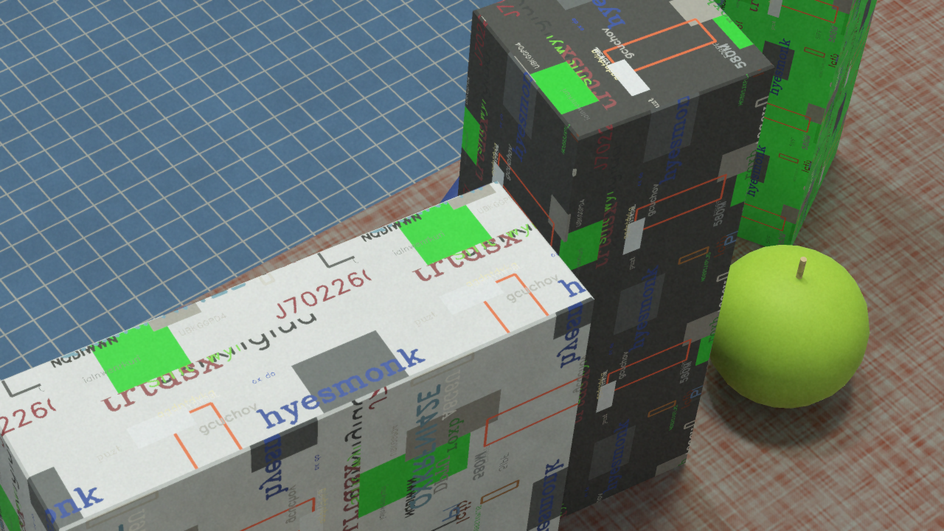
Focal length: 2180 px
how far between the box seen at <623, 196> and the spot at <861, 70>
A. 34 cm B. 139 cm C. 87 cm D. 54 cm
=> A
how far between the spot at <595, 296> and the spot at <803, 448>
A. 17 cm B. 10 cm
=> A
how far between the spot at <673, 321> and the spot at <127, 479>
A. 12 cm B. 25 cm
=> B
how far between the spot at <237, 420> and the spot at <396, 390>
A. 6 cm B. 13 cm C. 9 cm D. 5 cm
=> D
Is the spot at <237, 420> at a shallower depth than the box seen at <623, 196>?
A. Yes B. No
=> A
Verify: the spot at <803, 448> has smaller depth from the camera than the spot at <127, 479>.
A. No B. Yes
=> A
